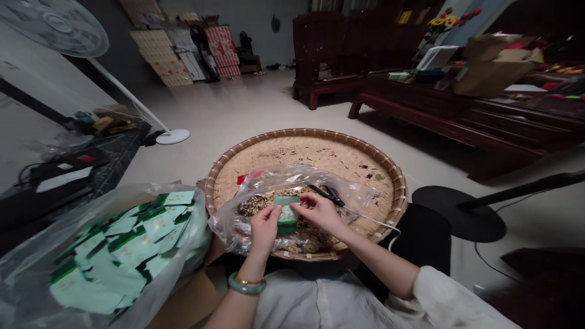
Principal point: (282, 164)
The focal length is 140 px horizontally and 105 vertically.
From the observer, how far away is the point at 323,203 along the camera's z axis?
30.0 centimetres

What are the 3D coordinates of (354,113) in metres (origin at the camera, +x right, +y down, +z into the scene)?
(0.859, -0.799, 1.691)

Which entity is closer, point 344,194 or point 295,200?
point 295,200

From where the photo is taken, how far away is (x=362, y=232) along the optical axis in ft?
1.270

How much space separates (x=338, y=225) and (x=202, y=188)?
0.441 metres

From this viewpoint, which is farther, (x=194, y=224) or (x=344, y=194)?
(x=344, y=194)

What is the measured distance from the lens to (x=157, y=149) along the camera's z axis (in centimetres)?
160.0

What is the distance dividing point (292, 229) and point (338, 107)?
85.79 inches

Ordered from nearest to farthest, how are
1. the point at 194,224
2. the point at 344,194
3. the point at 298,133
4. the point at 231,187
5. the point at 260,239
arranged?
the point at 260,239 < the point at 194,224 < the point at 344,194 < the point at 231,187 < the point at 298,133

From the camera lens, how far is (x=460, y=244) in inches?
28.21

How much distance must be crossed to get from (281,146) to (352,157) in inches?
13.31

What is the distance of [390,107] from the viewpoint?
4.194 ft

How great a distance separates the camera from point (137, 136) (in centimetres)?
162.3

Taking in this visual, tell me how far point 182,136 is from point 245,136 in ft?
2.310

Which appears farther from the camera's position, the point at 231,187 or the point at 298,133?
the point at 298,133

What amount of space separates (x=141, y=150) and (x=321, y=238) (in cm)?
207.8

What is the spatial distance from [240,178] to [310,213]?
38.6 centimetres

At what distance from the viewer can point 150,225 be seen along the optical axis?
14.69 inches

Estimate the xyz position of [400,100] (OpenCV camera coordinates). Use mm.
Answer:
(993, -705, 1196)

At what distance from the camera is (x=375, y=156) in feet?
1.872

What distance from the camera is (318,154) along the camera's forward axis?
0.652 meters

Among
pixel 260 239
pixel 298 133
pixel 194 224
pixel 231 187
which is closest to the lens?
pixel 260 239

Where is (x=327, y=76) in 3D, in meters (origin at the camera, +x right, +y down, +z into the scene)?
(0.529, -1.368, 1.673)
